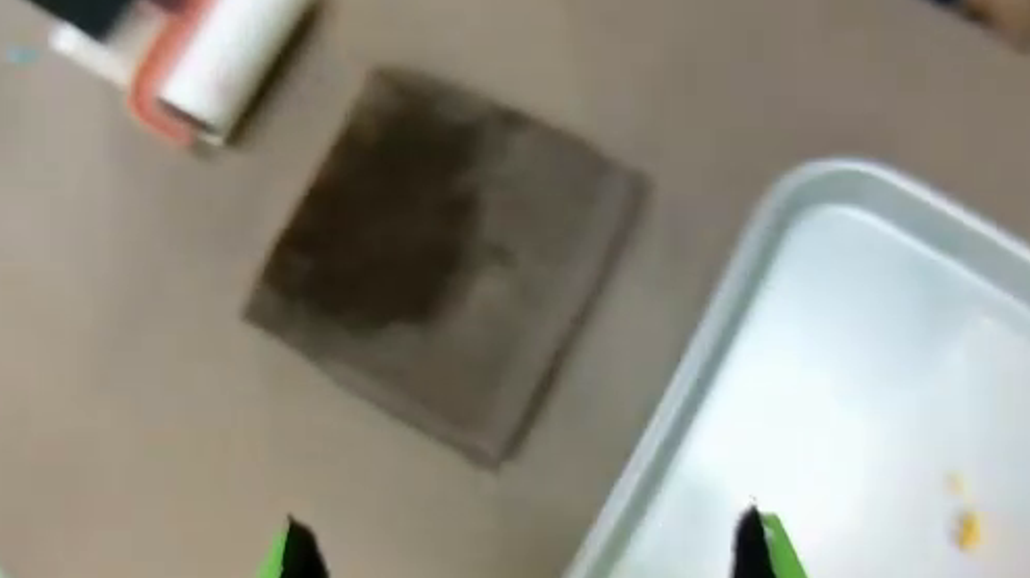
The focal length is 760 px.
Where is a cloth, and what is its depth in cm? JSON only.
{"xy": [446, 260], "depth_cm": 37.5}
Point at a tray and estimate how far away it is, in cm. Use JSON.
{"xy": [874, 421], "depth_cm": 32.7}
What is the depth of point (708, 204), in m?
0.363
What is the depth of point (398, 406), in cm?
36.9
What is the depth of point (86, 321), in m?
0.430
